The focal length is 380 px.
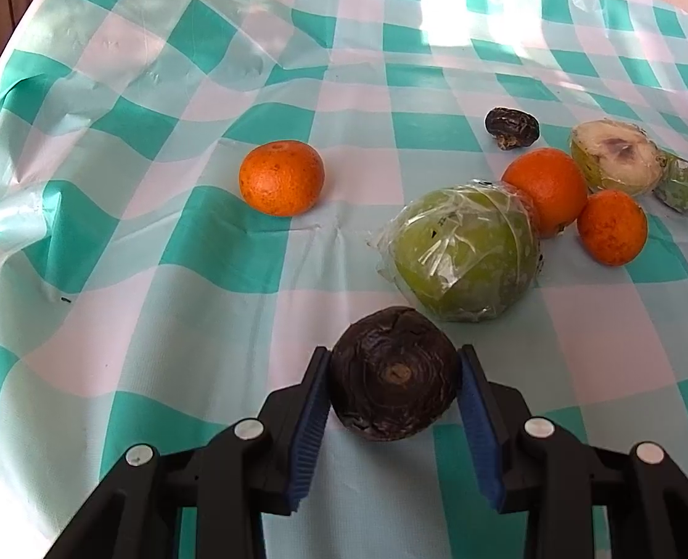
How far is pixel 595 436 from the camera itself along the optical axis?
0.352ft

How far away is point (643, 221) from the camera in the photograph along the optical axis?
0.135 m

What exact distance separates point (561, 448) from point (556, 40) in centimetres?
54.1

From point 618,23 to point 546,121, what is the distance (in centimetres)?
36.1

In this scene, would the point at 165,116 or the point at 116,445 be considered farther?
the point at 165,116

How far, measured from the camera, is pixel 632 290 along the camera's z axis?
0.147m

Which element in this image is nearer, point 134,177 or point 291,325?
point 291,325

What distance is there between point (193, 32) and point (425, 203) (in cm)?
25.7

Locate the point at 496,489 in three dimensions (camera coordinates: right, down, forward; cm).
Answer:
(2.9, 4.3, 6.4)

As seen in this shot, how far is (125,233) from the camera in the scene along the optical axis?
183 millimetres

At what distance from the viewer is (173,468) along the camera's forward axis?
2.91 inches

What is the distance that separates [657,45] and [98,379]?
72.0cm

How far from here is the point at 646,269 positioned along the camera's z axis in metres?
0.155

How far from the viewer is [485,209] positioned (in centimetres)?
13.1

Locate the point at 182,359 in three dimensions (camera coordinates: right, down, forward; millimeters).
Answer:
(-59, 29, 127)

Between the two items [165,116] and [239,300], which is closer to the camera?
[239,300]

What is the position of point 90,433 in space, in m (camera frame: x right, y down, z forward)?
(-0.094, 0.056, 0.107)

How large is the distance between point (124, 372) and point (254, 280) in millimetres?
68

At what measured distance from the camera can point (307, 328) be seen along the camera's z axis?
0.475 ft

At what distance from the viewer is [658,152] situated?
0.548ft

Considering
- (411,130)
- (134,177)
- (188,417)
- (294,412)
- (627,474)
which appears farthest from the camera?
(411,130)

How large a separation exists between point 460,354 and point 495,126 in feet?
0.567

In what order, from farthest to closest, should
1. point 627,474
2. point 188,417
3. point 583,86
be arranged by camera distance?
1. point 583,86
2. point 188,417
3. point 627,474
